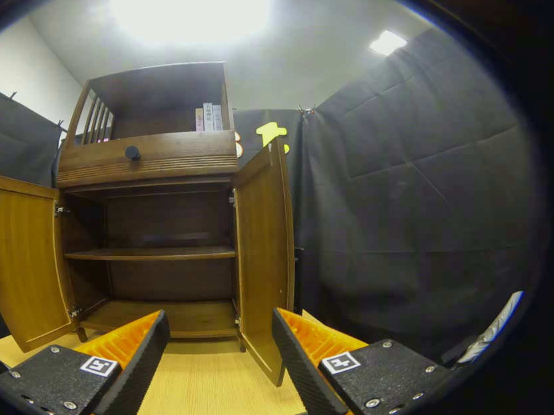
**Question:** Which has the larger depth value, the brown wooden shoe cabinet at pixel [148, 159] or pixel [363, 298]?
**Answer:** Pixel [363, 298]

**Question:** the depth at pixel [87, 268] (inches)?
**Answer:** 18.6 in

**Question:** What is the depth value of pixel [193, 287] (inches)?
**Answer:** 30.0 in

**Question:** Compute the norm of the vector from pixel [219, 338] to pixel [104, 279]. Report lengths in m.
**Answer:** 0.520 m

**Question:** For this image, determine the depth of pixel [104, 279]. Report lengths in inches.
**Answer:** 22.9 in

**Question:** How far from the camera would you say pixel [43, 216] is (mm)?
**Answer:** 291 mm

